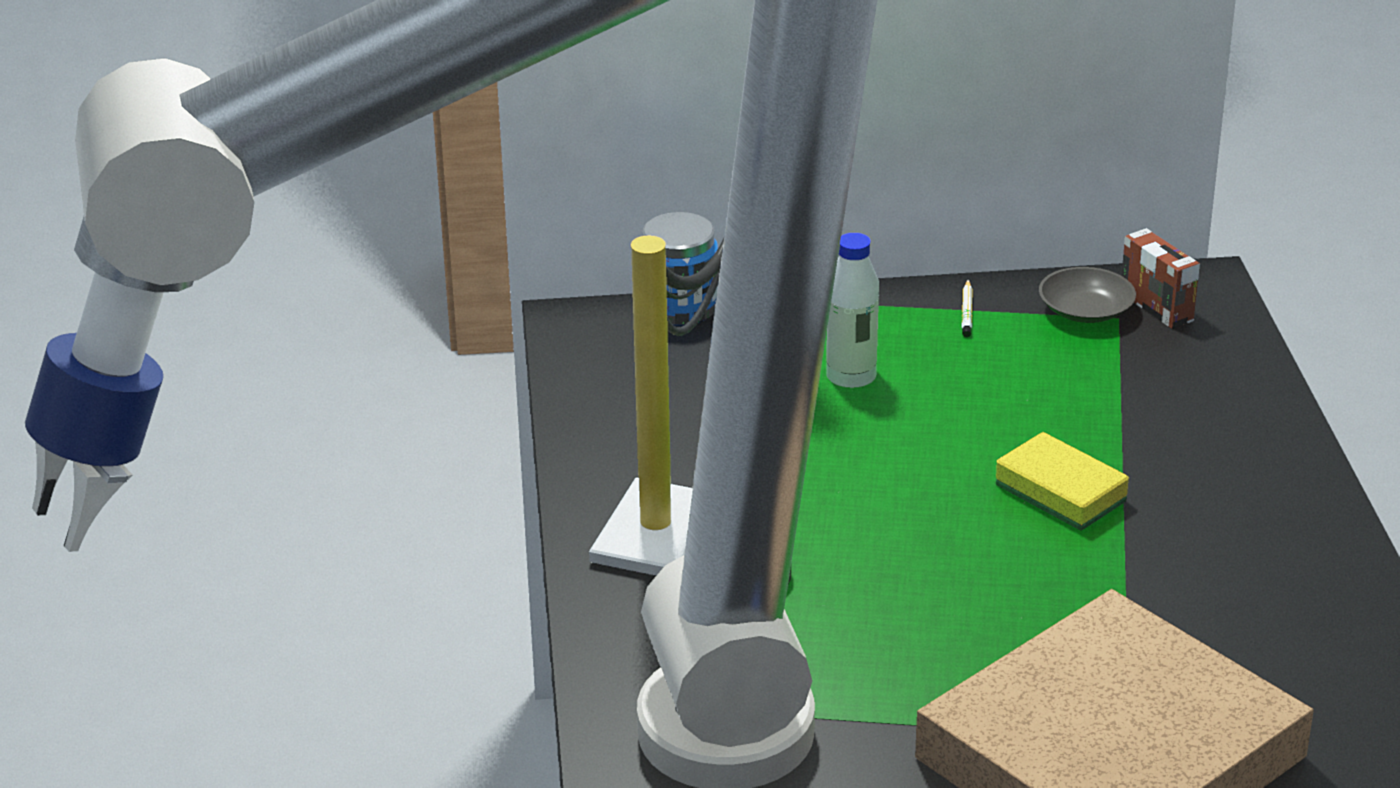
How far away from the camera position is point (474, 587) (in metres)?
3.343

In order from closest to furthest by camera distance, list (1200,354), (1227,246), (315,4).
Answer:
(1200,354)
(1227,246)
(315,4)

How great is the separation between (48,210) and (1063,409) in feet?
7.181

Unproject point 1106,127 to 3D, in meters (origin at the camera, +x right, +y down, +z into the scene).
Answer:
(0.434, -0.285, 2.801)

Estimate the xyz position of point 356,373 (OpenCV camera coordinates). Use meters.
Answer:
(-0.493, -0.029, 3.764)

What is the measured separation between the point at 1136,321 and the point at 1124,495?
0.317 m

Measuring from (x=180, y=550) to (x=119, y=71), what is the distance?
1.733 meters

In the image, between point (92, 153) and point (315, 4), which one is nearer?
point (92, 153)

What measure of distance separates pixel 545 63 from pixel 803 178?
3.080ft

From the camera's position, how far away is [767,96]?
70.15 inches

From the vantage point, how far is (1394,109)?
14.443ft

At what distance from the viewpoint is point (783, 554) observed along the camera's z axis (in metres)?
1.988

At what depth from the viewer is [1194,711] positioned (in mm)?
2058

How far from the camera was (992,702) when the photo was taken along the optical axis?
2.070m

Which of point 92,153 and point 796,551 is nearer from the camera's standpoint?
point 92,153

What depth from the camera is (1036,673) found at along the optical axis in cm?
209.9

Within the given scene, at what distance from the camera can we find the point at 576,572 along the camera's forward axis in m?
2.301
